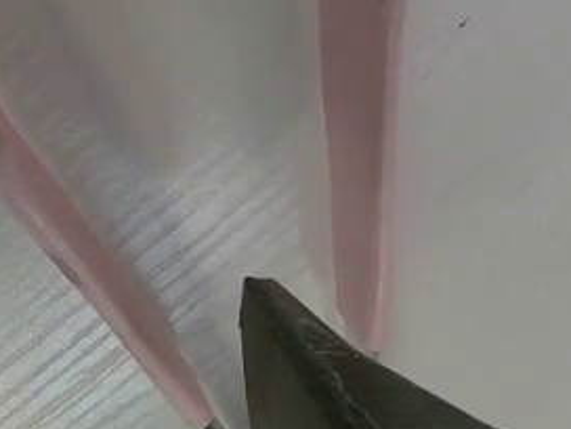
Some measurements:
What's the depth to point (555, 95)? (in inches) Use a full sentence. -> The distance from the camera to point (555, 95) is 7.2 inches.
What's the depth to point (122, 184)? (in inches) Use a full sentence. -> The distance from the camera to point (122, 184) is 5.9 inches.
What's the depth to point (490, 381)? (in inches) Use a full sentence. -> The distance from the camera to point (490, 381) is 9.1 inches.
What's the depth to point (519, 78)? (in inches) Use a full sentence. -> The distance from the camera to point (519, 78) is 6.9 inches.
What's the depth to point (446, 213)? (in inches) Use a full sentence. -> The distance from the camera to point (446, 213) is 7.4 inches.
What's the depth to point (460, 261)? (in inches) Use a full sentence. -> The distance from the camera to point (460, 261) is 7.9 inches.
